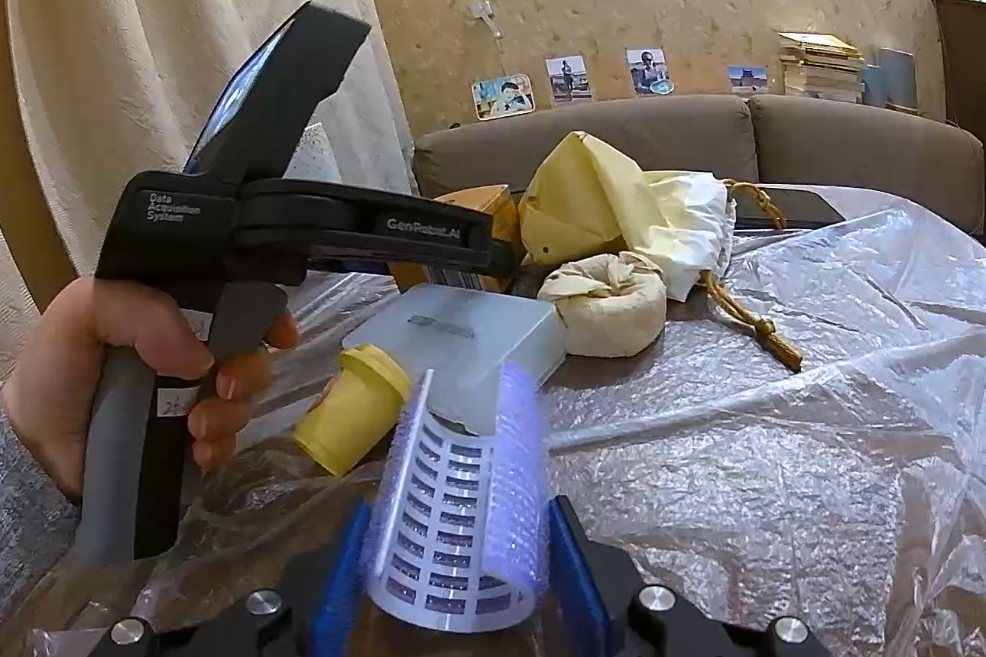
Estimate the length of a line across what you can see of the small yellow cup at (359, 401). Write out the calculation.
Real span ≈ 4.7 cm
Opposite edges: (319, 466), (389, 355)
Span in the image = sqrt((389 - 319)^2 + (466 - 355)^2) = 131 px
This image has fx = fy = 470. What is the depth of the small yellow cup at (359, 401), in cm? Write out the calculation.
Distance from the camera = focal length * real span / span in the image = 470 * 4.7 / 131 = 16.9 cm
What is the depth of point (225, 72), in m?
0.532
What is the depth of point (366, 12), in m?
0.932
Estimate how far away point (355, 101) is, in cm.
91.6
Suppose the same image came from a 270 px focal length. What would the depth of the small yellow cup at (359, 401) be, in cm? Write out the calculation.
Distance from the camera = focal length * real span / span in the image = 270 * 4.7 / 131 = 9.7 cm
